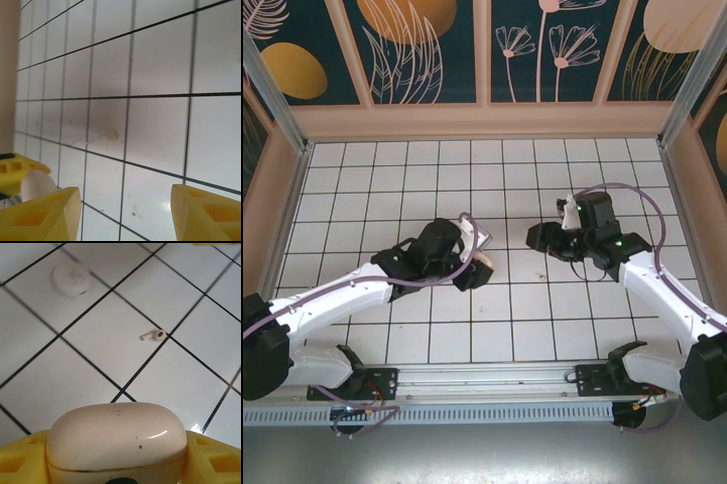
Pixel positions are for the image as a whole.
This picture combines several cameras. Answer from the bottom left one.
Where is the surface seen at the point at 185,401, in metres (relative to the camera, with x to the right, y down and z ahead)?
(0.077, 0.046, 0.256)

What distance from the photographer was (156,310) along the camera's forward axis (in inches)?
11.61

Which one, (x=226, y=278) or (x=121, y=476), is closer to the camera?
(x=121, y=476)

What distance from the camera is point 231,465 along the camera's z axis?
70mm

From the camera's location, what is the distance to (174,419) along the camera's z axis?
0.078 metres

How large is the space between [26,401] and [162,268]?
0.267 metres

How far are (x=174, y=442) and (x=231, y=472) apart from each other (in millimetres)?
20

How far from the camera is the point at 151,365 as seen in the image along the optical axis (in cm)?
26.4

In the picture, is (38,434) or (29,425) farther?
(29,425)

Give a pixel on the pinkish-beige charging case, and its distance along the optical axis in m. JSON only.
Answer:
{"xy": [117, 443], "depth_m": 0.069}

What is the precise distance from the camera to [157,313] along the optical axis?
293 millimetres

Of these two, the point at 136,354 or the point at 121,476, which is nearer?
the point at 121,476

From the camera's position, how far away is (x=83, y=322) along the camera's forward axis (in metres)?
0.265

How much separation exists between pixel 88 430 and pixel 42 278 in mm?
262

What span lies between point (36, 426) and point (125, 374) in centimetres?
11.3

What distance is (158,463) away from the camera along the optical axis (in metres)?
0.072

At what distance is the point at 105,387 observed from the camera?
0.242 m

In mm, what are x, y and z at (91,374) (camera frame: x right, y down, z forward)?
(-34, 12, 244)
